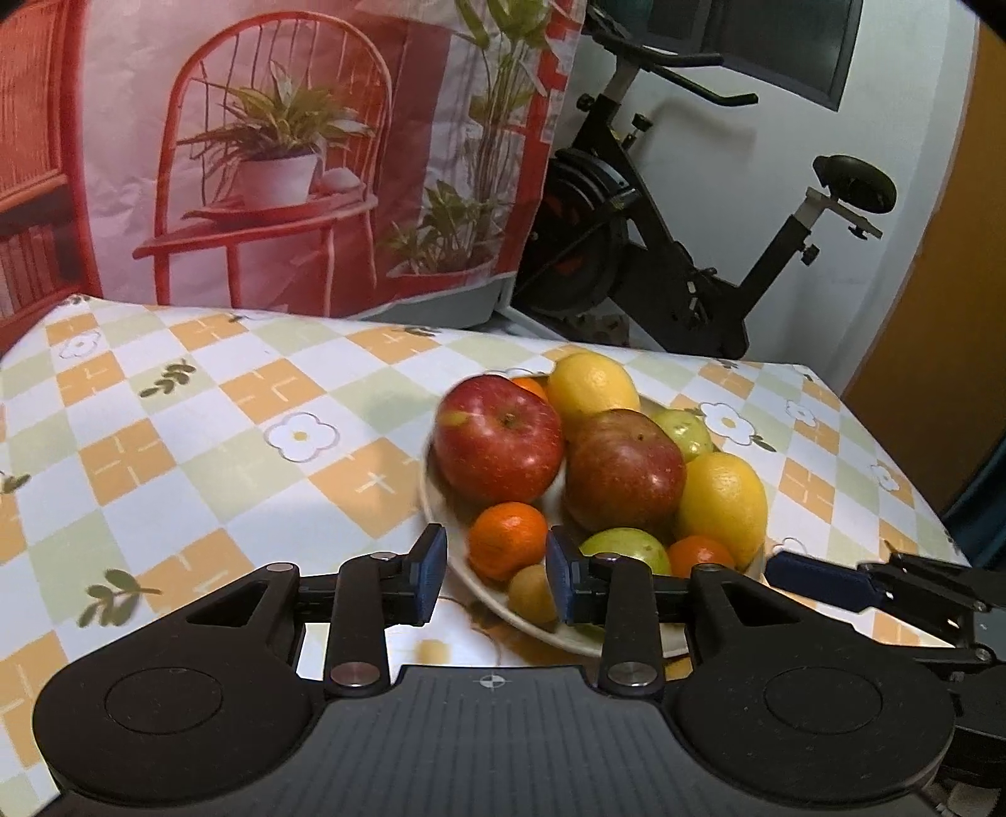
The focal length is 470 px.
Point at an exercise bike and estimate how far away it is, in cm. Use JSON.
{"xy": [581, 259], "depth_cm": 122.6}
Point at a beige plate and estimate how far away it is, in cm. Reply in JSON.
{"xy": [441, 506], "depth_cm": 21.8}
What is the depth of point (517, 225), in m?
1.149
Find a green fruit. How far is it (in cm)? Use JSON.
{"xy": [634, 543], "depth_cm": 18.5}
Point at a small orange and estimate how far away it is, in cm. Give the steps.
Pixel: (508, 534)
Edges: (508, 502), (508, 580)
Apparent span = 580 - 502 = 78 px
Real span ≈ 3.4 cm
Distance from the camera = focal length × real span / apparent span = 470 × 3.4 / 78 = 20.5 cm
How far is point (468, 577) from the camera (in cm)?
18.3
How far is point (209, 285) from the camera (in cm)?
63.9
